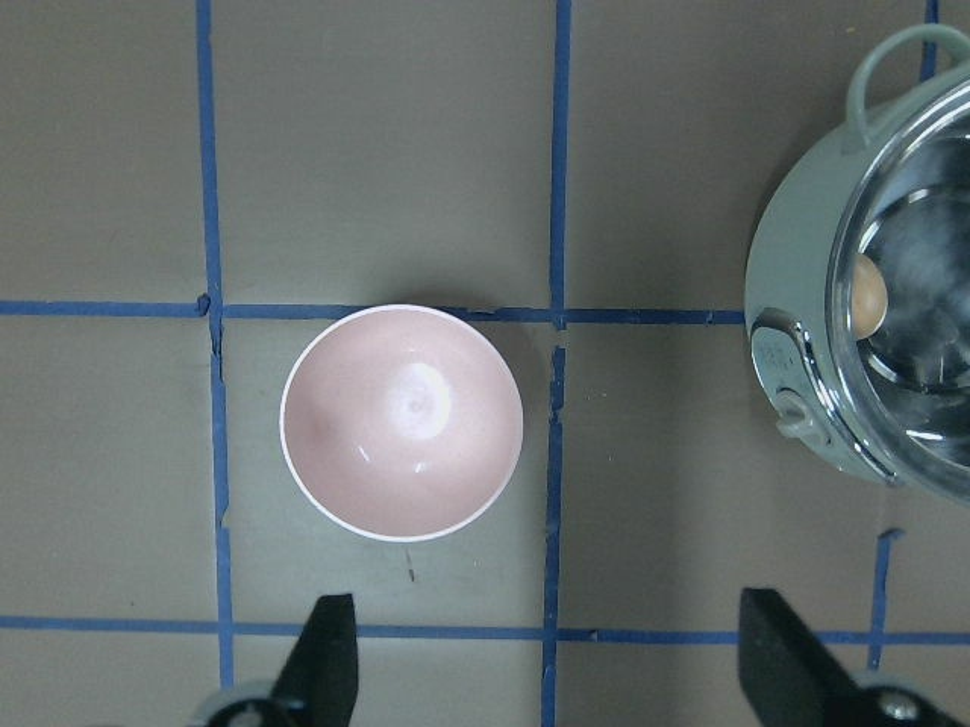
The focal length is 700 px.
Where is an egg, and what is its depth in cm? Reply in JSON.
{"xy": [870, 296], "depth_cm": 41.2}
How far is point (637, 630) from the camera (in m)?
0.514
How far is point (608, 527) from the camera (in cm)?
50.5
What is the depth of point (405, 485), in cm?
47.8
